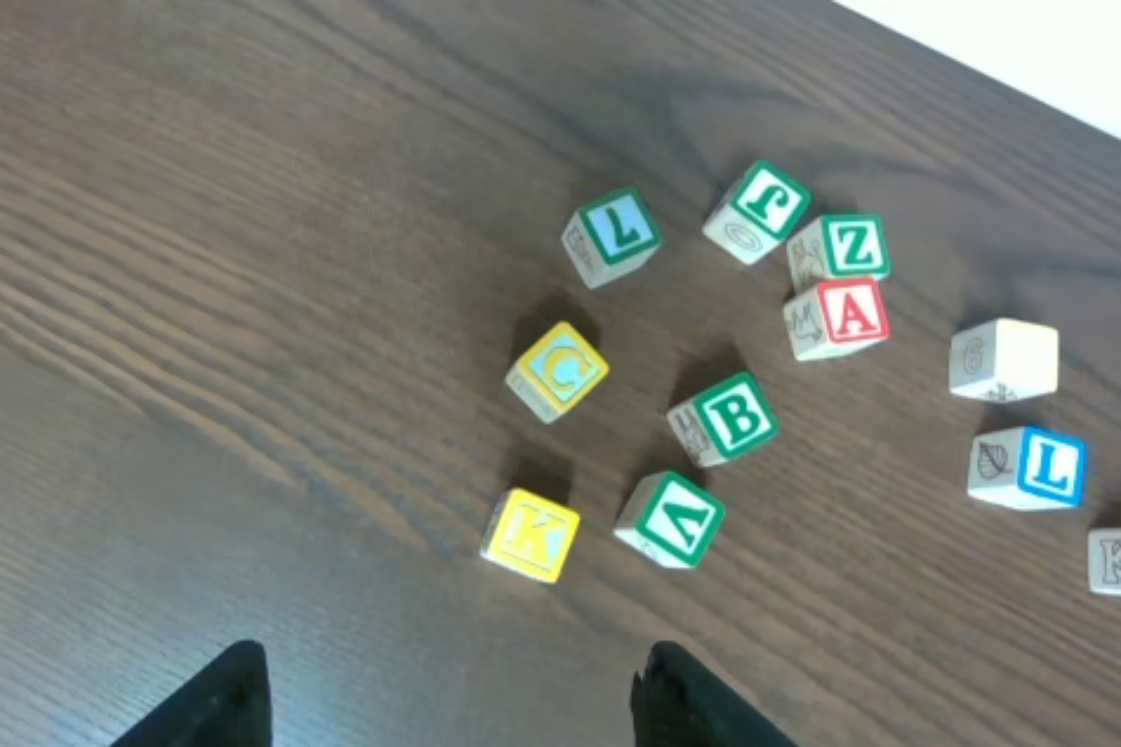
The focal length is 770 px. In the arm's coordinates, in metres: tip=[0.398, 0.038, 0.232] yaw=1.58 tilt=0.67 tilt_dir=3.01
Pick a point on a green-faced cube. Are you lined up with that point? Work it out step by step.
Green-faced cube: at (613, 239)
Where the gripper would land if lowered straight down: (382, 605)
Gap right in the image: about 0.094 m
Gap up in the image: about 0.157 m
Image right, in the arm's axes = (cos(yaw), sin(yaw)) = (cos(1.58), sin(1.58)) = (-0.009, 1.000)
Image up, in the arm's axes = (-sin(yaw), cos(yaw)) = (-1.000, -0.009)
Move = gap right * image right + gap up * image up = 0.094 * (-0.009, 1.000) + 0.157 * (-1.000, -0.009) = (-0.158, 0.093) m
Target = tip + move = (0.398, 0.038) + (-0.158, 0.093) = (0.240, 0.131) m
Distance to move = sqrt((-0.158)^2 + 0.093^2) = 0.183 m
Lined up (within 0.02 m)? 0.183 >= 0.02, so no
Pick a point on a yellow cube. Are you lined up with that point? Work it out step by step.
Yellow cube: at (533, 524)
Where the gripper would land if lowered straight down: (382, 605)
Gap right in the image: about 0.058 m
Gap up in the image: about 0.033 m
Image right, in the arm's axes = (cos(yaw), sin(yaw)) = (cos(1.58), sin(1.58)) = (-0.009, 1.000)
Image up, in the arm's axes = (-sin(yaw), cos(yaw)) = (-1.000, -0.009)
Move = gap right * image right + gap up * image up = 0.058 * (-0.009, 1.000) + 0.033 * (-1.000, -0.009) = (-0.034, 0.058) m
Target = tip + move = (0.398, 0.038) + (-0.034, 0.058) = (0.364, 0.096) m
Distance to move = sqrt((-0.034)^2 + 0.058^2) = 0.067 m
Lined up (within 0.02 m)? 0.067 >= 0.02, so no
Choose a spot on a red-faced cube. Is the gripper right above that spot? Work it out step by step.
Red-faced cube: at (837, 316)
Where the gripper would land if lowered straight down: (382, 605)
Gap right in the image: about 0.196 m
Gap up in the image: about 0.127 m
Image right, in the arm's axes = (cos(yaw), sin(yaw)) = (cos(1.58), sin(1.58)) = (-0.009, 1.000)
Image up, in the arm's axes = (-sin(yaw), cos(yaw)) = (-1.000, -0.009)
Move = gap right * image right + gap up * image up = 0.196 * (-0.009, 1.000) + 0.127 * (-1.000, -0.009) = (-0.129, 0.195) m
Target = tip + move = (0.398, 0.038) + (-0.129, 0.195) = (0.269, 0.233) m
Distance to move = sqrt((-0.129)^2 + 0.195^2) = 0.234 m
Lined up (within 0.02 m)? 0.234 >= 0.02, so no
